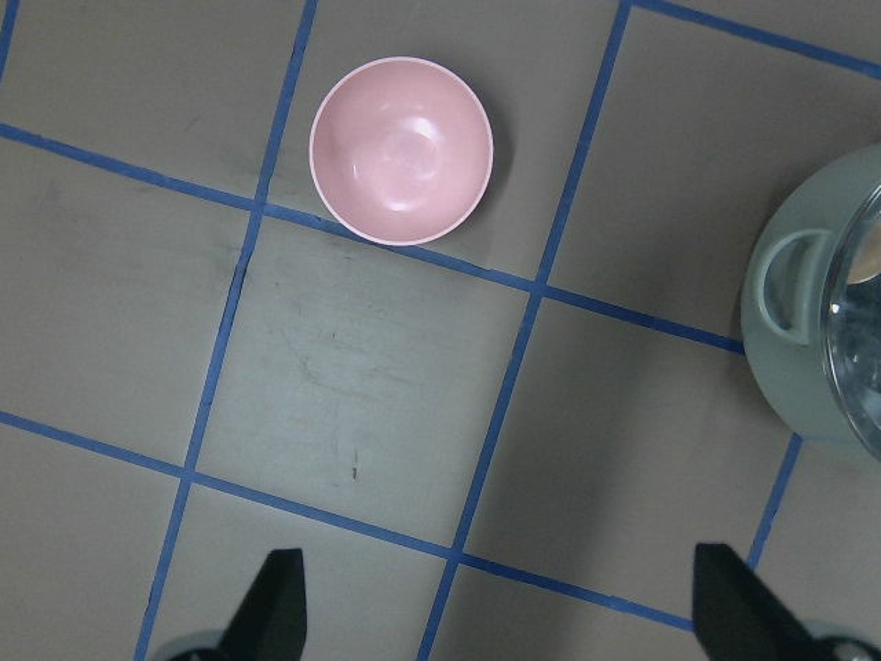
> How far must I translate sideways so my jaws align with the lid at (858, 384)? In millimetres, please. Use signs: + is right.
251
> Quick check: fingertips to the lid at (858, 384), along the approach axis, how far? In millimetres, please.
245
